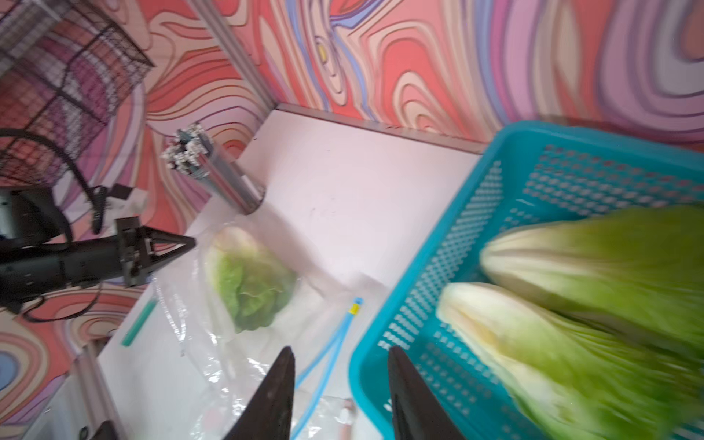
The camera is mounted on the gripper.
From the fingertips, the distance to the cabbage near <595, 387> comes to 22 cm.
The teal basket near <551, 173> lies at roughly 31 cm from the camera.
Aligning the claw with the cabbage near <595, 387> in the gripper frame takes 19 cm right and 10 cm down.
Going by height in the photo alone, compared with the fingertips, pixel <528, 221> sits higher.
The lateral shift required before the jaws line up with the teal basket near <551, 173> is 26 cm right.
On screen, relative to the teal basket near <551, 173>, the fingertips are lower.
